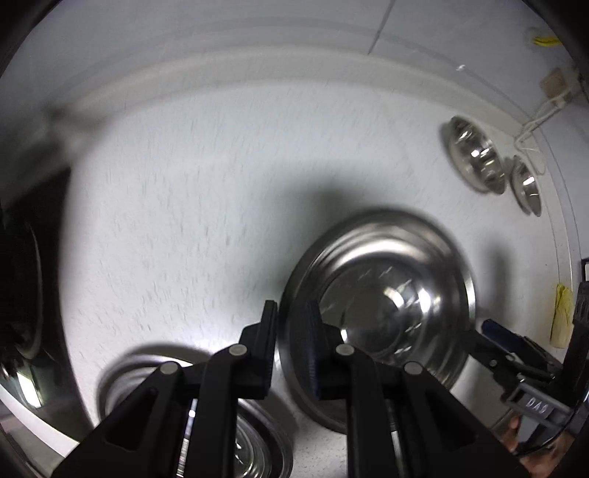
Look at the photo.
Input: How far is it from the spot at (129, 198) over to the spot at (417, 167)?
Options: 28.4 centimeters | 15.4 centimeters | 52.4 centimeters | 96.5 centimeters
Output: 28.4 centimeters
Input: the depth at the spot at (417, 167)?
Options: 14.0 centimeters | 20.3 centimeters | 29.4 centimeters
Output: 20.3 centimeters
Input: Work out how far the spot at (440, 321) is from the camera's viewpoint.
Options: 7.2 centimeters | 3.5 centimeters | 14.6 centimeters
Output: 14.6 centimeters
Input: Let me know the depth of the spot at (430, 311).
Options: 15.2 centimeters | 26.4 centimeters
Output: 15.2 centimeters
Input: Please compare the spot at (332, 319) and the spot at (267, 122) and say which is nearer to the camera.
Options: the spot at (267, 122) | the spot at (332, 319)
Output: the spot at (332, 319)
